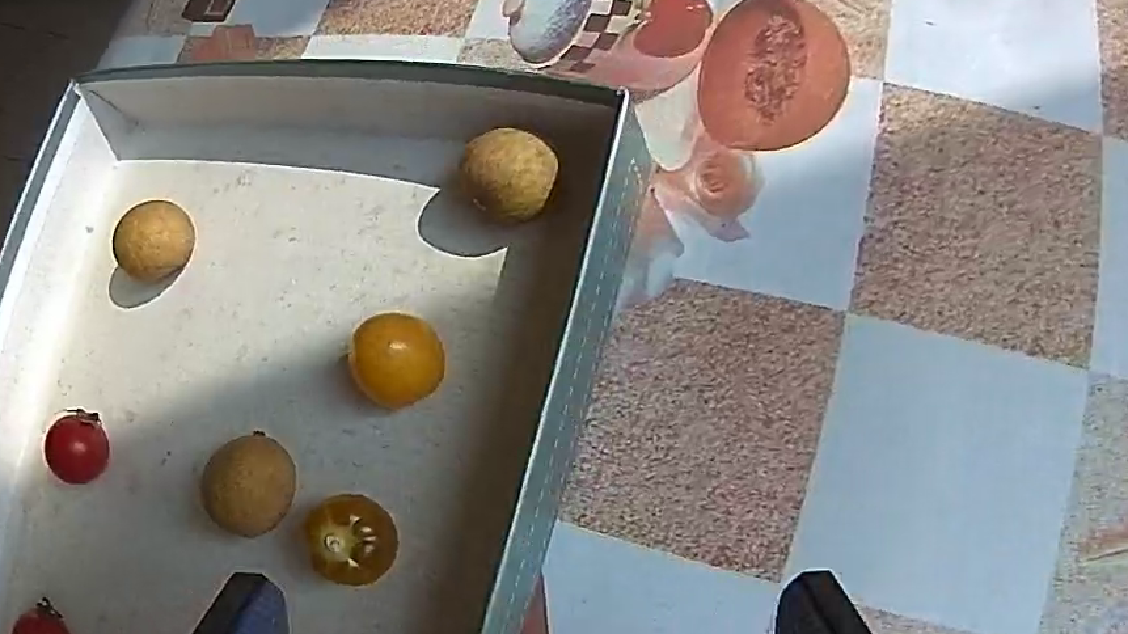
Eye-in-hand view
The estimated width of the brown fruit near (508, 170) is 2.4 cm.
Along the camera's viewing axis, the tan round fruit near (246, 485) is 19.7 cm out.
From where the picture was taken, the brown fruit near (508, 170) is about 19.2 cm away.
